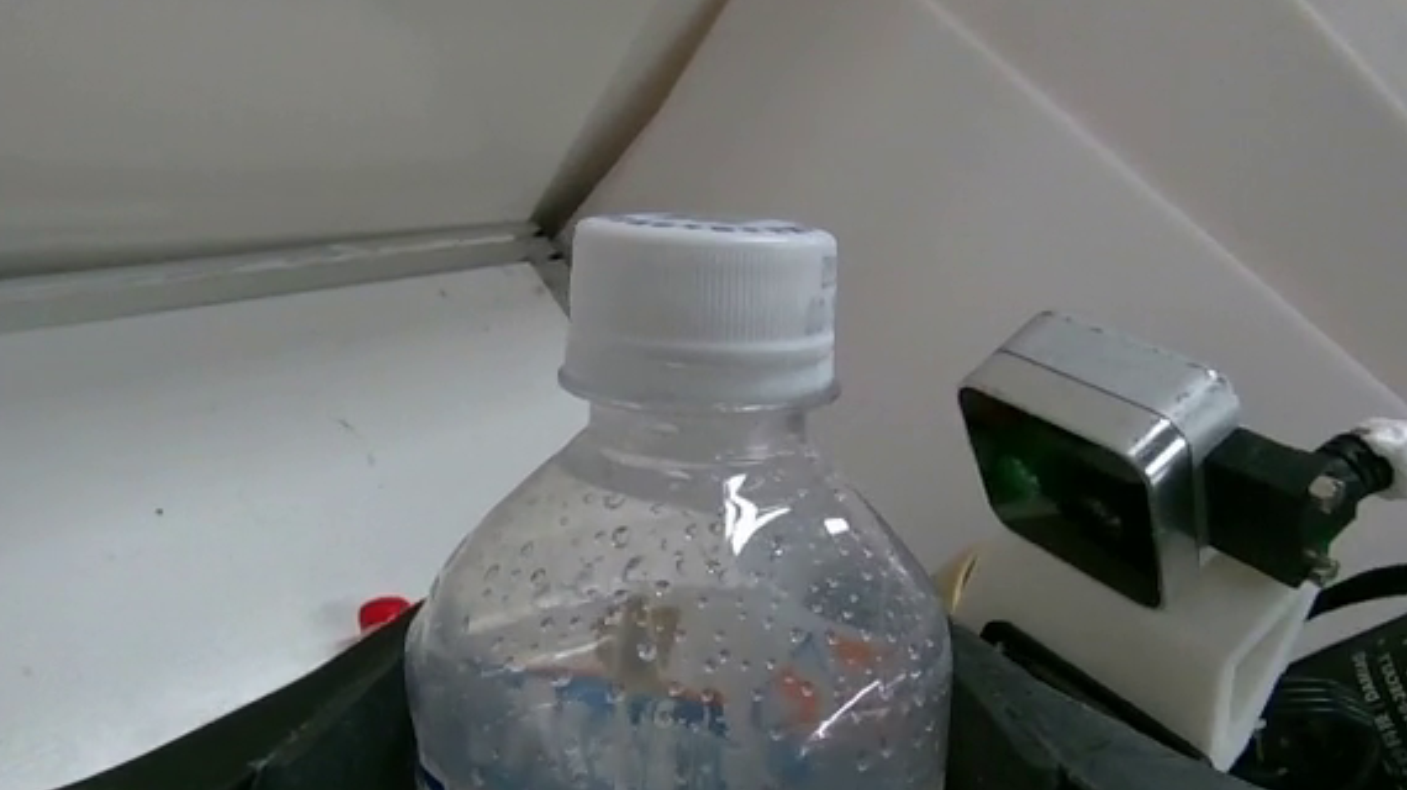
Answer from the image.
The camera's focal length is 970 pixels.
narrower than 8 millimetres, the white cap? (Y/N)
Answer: N
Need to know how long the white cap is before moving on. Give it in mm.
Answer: 30 millimetres
